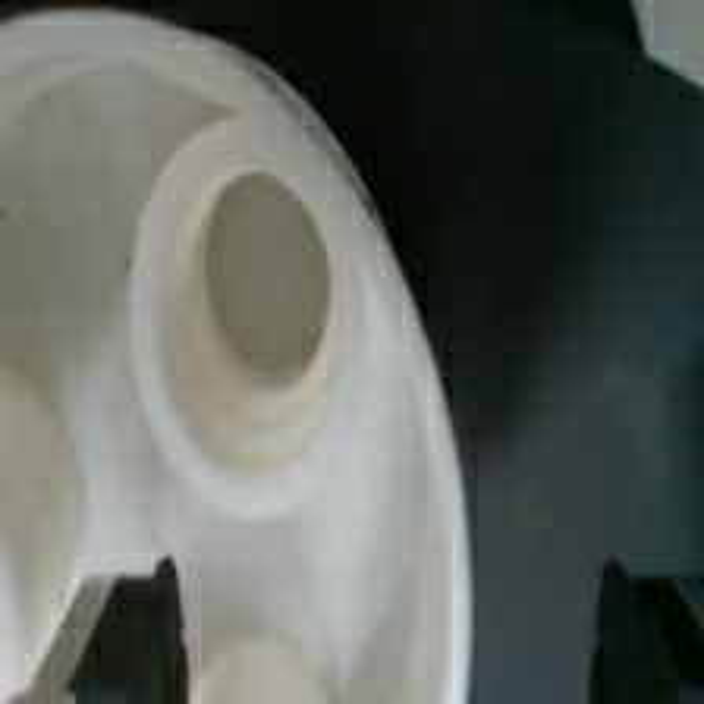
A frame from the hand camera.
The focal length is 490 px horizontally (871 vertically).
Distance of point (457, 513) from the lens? about 7.2 cm
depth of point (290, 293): about 9.1 cm
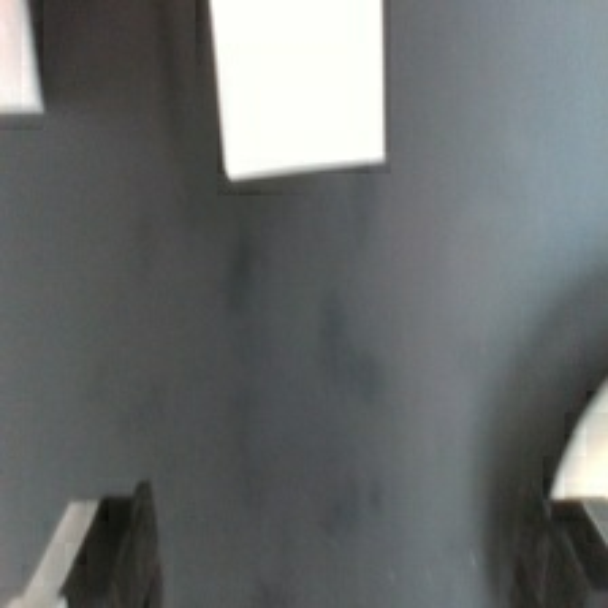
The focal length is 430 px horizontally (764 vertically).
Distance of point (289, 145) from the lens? about 9.5 cm
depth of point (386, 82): about 12.5 cm
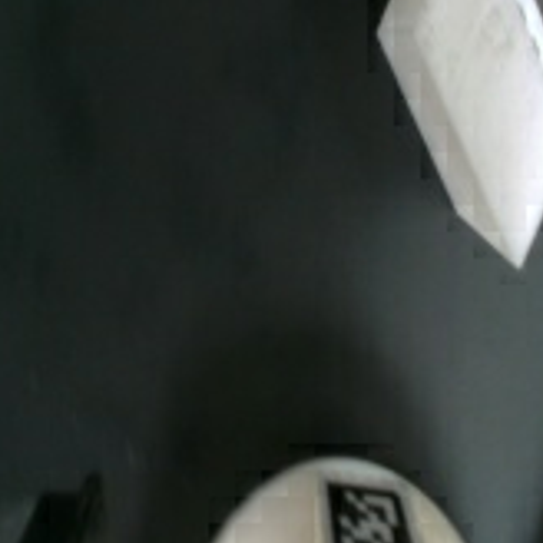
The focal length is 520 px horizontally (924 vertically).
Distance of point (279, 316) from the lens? about 14.4 cm
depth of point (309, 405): about 14.7 cm
